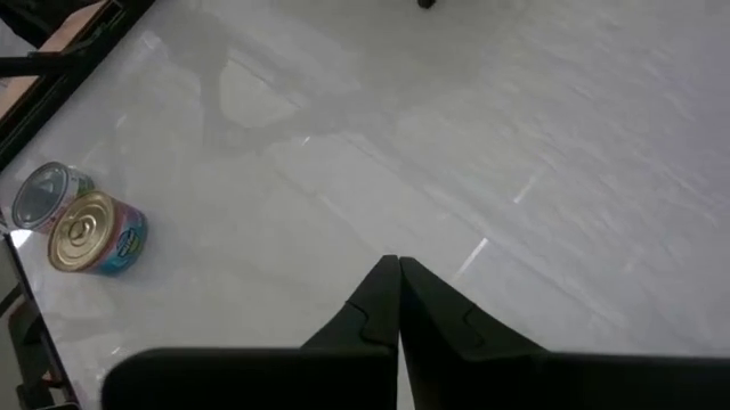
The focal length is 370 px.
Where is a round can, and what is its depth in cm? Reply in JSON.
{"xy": [57, 182], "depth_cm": 43.3}
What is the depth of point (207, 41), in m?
0.484
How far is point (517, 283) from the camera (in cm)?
26.2
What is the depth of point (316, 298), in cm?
31.0
